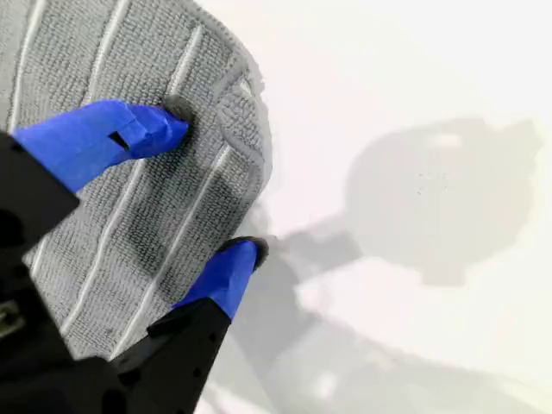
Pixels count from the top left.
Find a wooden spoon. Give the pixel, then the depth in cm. Not in this picture.
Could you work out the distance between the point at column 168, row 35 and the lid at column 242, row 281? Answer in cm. Not visible.
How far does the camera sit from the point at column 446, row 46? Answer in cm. 12.0
